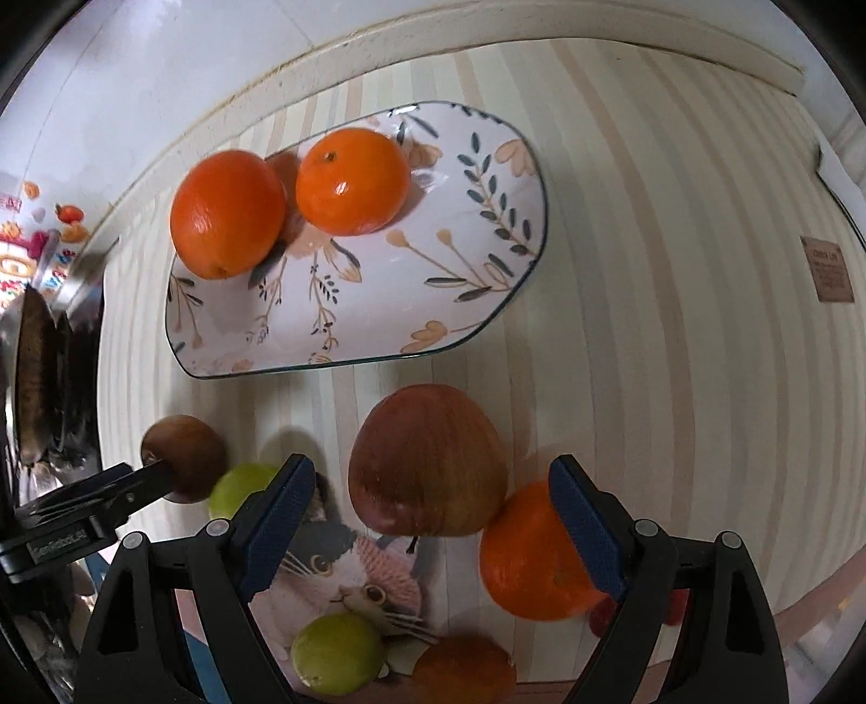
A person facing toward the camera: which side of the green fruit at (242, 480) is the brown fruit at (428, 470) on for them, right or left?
left

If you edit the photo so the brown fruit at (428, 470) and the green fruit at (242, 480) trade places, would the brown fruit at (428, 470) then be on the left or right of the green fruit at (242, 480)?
left

